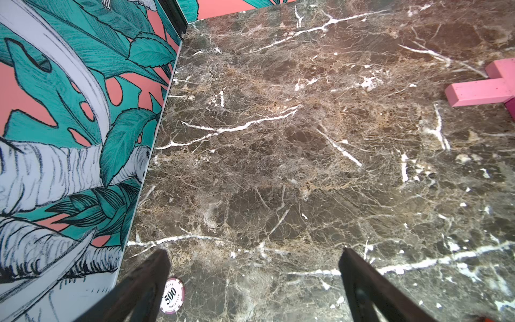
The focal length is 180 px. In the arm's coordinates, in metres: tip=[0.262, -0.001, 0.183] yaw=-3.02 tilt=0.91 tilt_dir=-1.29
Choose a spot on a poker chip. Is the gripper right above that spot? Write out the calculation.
Poker chip: pixel (172, 295)
Going straight down, the gripper lands at: (277, 249)
Offset right in the picture: about -0.152 m
Offset up in the picture: about -0.055 m
Picture right, in the arm's axes = (cos(yaw), sin(yaw)) = (cos(-3.02), sin(-3.02)) = (-0.993, -0.121)
Picture up, in the arm's axes = (-sin(yaw), cos(yaw)) = (0.121, -0.993)
Move = offset right * picture right + offset up * picture up = -0.152 * (-0.993, -0.121) + (-0.055) * (0.121, -0.993) = (0.144, 0.073) m
Goal = tip + move = (0.262, -0.001) + (0.144, 0.073) = (0.406, 0.072) m
Distance to move = sqrt(0.144^2 + 0.073^2) = 0.161 m
Lined up (within 0.02 m)? 0.161 >= 0.02, so no
